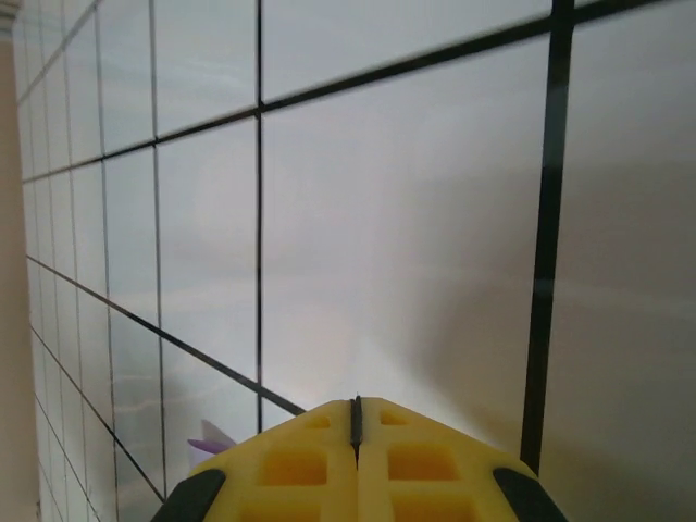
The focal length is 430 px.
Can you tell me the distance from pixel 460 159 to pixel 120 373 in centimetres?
28.5

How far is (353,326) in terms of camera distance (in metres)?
0.12

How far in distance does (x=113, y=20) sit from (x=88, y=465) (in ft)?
1.20

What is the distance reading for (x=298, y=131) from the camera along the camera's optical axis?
5.23 inches

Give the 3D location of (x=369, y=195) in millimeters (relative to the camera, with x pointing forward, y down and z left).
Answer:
(113, -18, -6)

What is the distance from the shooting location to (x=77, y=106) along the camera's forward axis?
0.33 metres

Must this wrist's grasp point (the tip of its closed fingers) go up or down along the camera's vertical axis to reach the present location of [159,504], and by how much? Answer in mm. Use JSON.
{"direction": "down", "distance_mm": 106}

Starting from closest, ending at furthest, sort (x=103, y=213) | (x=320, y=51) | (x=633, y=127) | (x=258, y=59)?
(x=633, y=127) < (x=320, y=51) < (x=258, y=59) < (x=103, y=213)

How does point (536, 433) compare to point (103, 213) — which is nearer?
point (536, 433)

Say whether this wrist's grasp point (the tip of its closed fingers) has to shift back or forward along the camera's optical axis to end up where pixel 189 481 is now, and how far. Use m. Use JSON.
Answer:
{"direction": "back", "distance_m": 0.031}

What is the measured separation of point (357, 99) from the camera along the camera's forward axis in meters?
0.11

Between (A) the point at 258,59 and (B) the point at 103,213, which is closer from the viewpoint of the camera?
(A) the point at 258,59

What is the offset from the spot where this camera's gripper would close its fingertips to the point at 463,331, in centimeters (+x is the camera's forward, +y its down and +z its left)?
(0.2, -2.0, -2.4)

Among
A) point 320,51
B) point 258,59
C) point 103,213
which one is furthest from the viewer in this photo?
point 103,213

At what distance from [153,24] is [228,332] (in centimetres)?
15.8

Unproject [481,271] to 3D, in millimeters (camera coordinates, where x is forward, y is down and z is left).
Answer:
(91, 1, -28)

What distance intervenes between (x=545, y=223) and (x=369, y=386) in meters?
0.06

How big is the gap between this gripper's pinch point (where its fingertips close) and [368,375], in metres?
0.03

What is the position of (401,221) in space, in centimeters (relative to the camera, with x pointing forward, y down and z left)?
(10.6, -1.1, -1.3)

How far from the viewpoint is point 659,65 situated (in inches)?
2.62

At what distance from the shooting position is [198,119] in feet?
0.60

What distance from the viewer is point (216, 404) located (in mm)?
186

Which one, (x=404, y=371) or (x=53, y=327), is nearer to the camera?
(x=404, y=371)

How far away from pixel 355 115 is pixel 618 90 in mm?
63

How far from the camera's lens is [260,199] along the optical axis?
0.495 feet

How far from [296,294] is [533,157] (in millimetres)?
83

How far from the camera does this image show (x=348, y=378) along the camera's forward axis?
12.3 cm
